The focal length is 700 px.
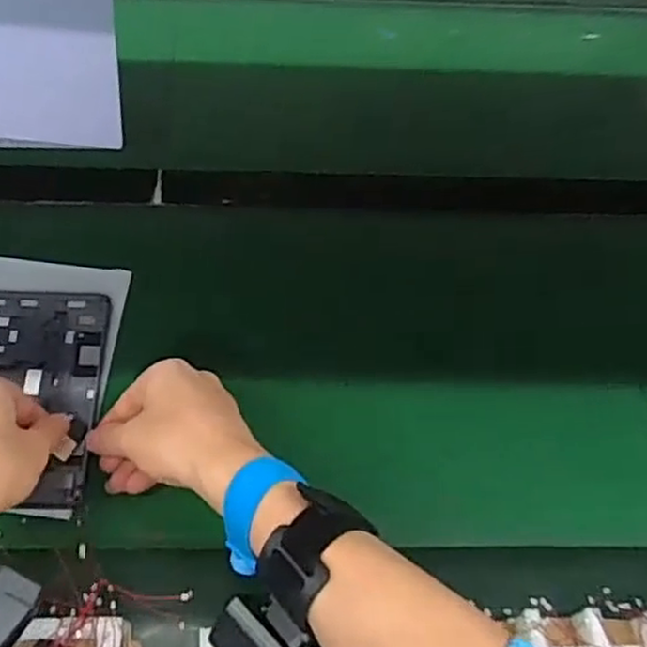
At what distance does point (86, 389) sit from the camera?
1.604 ft

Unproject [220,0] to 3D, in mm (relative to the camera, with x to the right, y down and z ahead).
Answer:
(-121, -377, 789)

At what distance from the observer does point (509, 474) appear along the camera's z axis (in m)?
0.63

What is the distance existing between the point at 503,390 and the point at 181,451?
0.36 meters

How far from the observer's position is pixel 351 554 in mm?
324

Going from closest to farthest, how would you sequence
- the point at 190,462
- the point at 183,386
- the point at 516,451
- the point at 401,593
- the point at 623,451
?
the point at 401,593
the point at 190,462
the point at 183,386
the point at 623,451
the point at 516,451

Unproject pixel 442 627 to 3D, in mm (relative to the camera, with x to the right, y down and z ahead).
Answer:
(46, 120, 292)

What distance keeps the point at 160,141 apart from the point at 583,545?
558 mm

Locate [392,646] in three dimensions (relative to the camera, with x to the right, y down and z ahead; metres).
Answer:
(0.026, 0.128, 0.291)

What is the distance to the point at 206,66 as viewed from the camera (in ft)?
2.43

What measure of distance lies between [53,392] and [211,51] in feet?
1.47

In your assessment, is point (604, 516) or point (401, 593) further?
point (604, 516)

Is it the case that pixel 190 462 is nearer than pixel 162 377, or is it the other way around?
pixel 190 462

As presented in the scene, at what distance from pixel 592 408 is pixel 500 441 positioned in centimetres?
8.7

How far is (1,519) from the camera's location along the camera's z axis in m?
0.43

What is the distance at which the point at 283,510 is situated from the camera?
34.3 centimetres

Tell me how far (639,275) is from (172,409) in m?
0.56

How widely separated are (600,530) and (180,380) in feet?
1.14

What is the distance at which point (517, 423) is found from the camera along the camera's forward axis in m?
0.63

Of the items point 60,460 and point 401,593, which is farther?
point 60,460

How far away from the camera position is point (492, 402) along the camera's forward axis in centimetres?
65.1

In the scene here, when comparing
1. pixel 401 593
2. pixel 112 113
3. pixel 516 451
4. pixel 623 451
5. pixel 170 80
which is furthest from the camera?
pixel 170 80

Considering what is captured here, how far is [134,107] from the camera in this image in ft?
2.41
